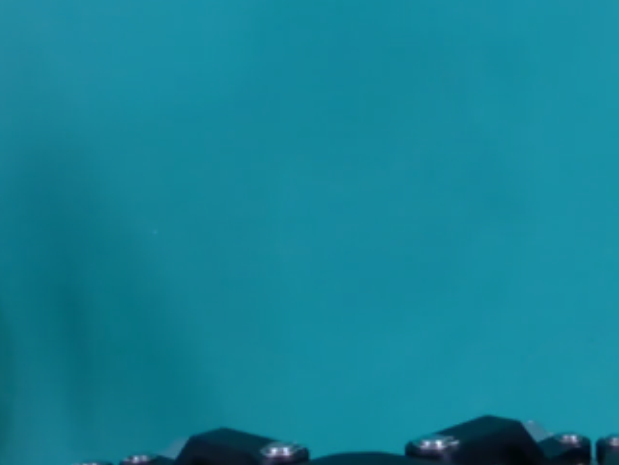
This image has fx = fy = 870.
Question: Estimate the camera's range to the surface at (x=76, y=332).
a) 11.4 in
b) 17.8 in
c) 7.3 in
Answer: b

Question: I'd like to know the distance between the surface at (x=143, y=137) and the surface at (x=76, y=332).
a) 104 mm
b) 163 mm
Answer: a

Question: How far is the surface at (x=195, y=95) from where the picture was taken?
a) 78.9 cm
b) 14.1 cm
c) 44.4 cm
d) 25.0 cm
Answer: c

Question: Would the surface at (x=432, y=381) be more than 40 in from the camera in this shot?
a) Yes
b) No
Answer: b

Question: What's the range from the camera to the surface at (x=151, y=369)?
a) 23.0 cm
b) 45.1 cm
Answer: b

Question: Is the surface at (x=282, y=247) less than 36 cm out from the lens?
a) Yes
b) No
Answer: b

